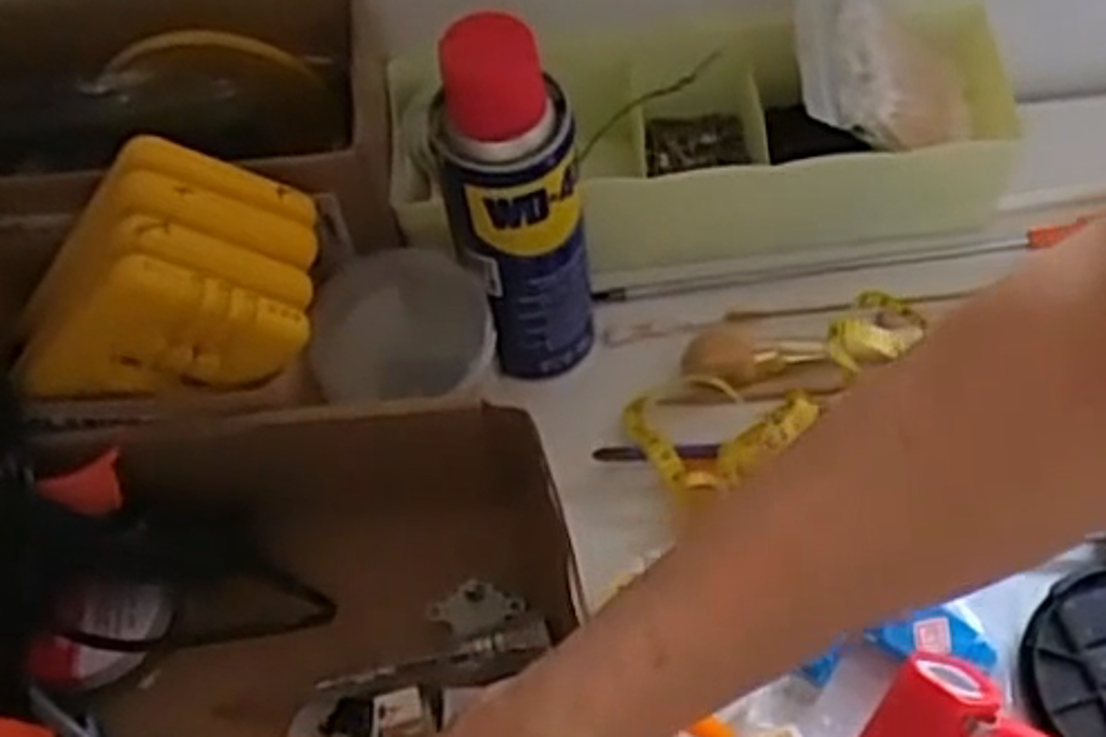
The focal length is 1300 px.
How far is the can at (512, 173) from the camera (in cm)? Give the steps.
Endpoints: (492, 10), (529, 380)
Real span ≈ 14.3 cm
Apparent span = √((529 - 492)² + (380 - 10)²) = 372 px
Depth = focal length × real span / apparent span = 1300 × 14.3 / 372 = 50.0 cm
